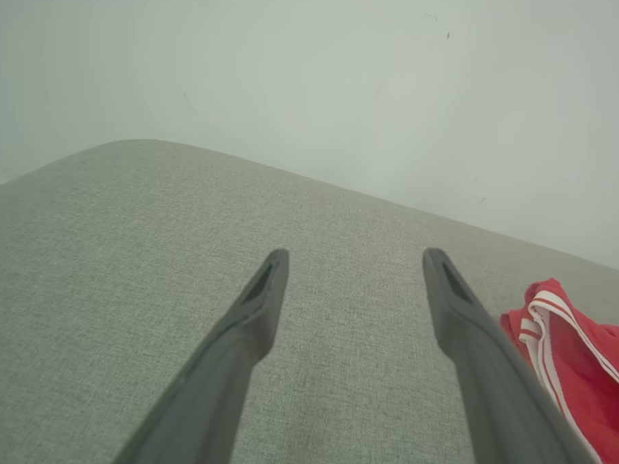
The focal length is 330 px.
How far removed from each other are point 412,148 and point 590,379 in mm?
478

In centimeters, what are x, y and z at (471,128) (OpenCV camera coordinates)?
(29.3, -18.8, 57.3)

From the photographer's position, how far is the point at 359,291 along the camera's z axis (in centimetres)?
27.7

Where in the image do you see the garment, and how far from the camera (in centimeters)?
(602, 358), 20.3 centimeters

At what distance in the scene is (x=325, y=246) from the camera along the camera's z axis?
0.324 metres

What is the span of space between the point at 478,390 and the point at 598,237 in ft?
2.653

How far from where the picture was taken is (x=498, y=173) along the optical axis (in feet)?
1.974

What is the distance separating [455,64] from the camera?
0.533 metres

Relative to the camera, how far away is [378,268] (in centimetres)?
31.0

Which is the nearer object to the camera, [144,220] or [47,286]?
[47,286]

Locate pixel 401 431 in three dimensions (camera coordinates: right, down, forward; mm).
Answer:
(55, 121, 187)

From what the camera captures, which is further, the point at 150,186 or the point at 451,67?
the point at 451,67

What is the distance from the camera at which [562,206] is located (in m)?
0.609

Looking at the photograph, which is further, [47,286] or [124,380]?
[47,286]

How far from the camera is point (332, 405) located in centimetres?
19.6

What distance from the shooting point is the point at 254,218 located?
0.345 m

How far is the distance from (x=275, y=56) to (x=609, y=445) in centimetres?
63.3

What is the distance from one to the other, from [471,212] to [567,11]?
361 millimetres
